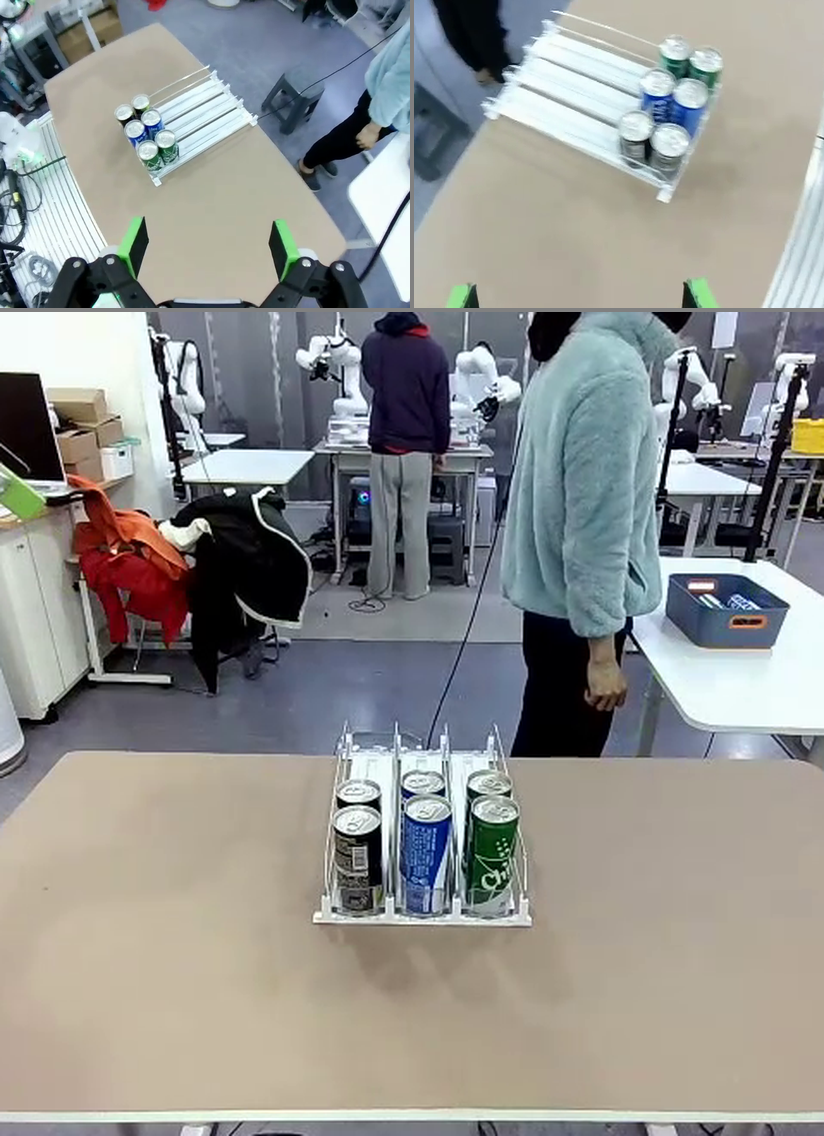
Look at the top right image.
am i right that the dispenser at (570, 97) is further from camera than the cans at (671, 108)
Yes
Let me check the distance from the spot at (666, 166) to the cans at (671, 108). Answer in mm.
96
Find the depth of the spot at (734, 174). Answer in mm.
656
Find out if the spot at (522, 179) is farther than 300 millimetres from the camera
Yes
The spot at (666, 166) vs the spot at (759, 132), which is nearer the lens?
spot at (666, 166)
